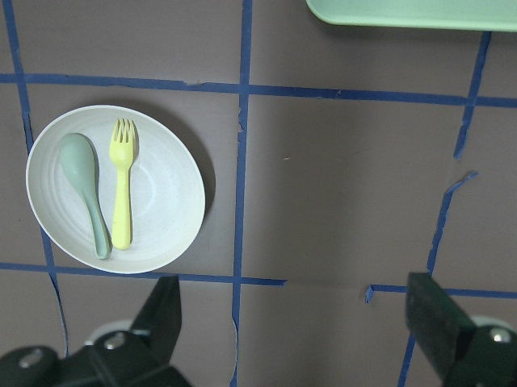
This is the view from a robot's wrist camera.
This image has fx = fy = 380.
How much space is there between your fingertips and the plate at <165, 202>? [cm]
31.7 cm.
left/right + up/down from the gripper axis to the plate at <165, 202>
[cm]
Left 13.6 cm and down 3.3 cm.
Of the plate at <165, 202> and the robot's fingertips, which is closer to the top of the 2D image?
The plate at <165, 202>.
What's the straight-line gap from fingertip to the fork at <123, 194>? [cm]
33.0 cm.
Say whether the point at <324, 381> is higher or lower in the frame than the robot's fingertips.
Lower.
